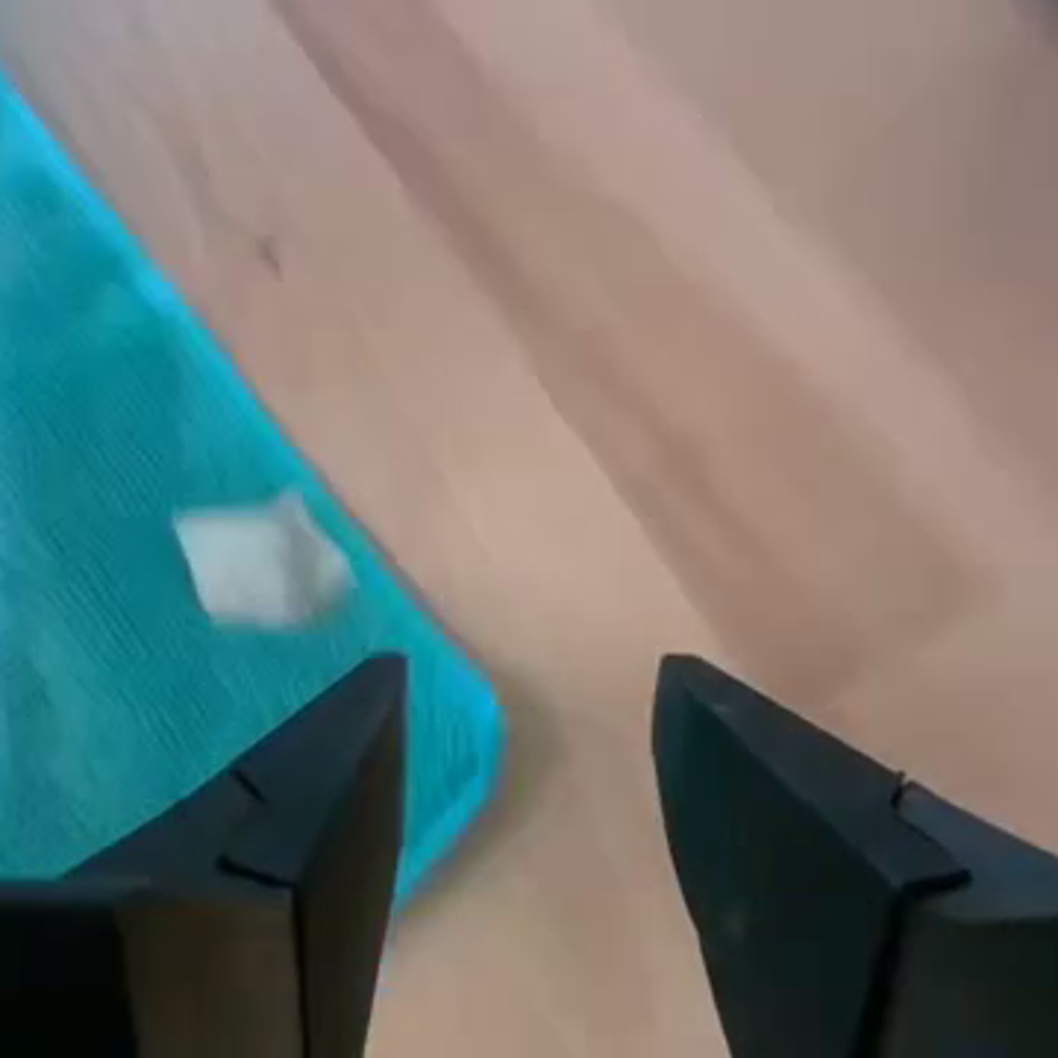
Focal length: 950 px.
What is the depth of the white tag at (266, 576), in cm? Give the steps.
Physical size ≈ 2.5 cm
Opposite edges: (253, 507), (277, 631)
Apparent size = √((277 − 253)² + (631 − 507)²) = 126 px
Depth = focal length × physical size ÷ apparent size = 950 × 2.5 ÷ 126 = 18.8 cm
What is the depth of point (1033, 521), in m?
0.129
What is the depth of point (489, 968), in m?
0.153
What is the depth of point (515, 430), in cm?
16.4
